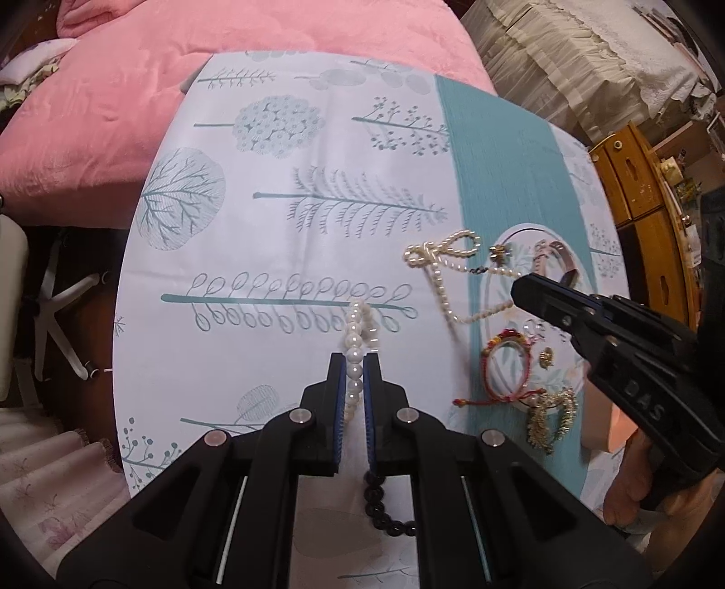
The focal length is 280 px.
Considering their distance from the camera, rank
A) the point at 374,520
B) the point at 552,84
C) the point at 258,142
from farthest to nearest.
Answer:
the point at 552,84
the point at 258,142
the point at 374,520

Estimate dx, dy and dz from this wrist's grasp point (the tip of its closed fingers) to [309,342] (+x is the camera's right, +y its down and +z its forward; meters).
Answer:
(-0.031, 0.003, 0.054)

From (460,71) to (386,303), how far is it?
664 millimetres

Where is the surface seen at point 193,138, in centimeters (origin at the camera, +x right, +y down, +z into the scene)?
(-15.0, -13.6, 19.9)

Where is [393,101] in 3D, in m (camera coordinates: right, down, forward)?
(0.042, -0.202, 0.256)

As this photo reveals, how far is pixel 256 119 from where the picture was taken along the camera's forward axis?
0.216 m

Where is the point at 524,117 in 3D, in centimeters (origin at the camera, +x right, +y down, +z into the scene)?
(26.2, -26.2, 31.6)

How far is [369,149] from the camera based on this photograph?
0.231 metres

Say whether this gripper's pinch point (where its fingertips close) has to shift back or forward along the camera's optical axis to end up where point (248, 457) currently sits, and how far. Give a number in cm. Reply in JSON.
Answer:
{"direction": "back", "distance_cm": 6.6}

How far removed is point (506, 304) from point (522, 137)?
253mm

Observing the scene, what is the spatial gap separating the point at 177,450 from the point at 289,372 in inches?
4.26

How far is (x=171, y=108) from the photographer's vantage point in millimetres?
348

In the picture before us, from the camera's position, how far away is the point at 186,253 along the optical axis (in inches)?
7.02

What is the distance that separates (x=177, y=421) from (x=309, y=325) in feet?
0.399

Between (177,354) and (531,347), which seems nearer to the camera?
(177,354)

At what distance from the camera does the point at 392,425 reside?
77mm

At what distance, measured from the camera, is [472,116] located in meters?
0.281

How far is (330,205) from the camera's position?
21.0 centimetres

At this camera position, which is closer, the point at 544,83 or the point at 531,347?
the point at 531,347

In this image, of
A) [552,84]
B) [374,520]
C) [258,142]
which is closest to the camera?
[374,520]

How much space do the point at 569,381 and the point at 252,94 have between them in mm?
452

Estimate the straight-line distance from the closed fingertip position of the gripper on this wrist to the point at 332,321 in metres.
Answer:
0.063

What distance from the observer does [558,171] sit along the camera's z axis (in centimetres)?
30.2

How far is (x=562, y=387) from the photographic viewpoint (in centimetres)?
22.1

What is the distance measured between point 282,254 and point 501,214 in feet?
0.693

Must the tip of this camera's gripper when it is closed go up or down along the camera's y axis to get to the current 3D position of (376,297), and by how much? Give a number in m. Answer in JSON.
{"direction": "up", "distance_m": 0.027}
